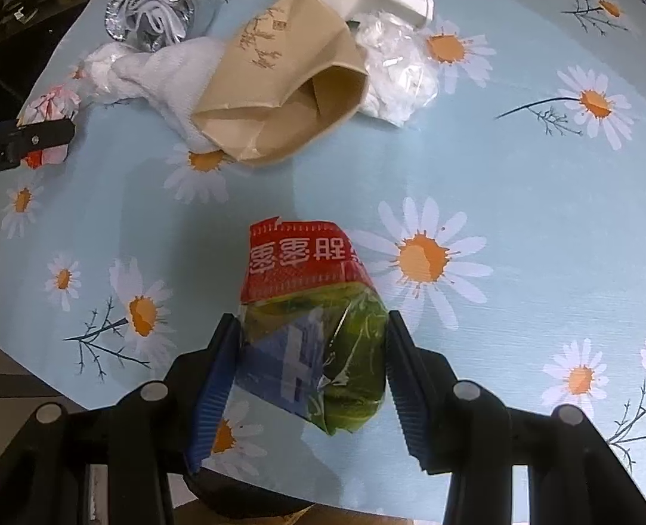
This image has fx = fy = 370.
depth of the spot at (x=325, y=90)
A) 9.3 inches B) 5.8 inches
B
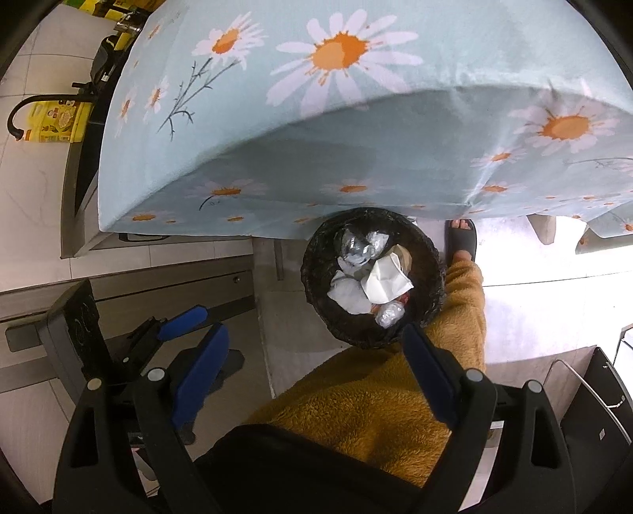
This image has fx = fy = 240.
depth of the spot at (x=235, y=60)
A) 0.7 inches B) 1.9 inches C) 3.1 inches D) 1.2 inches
C
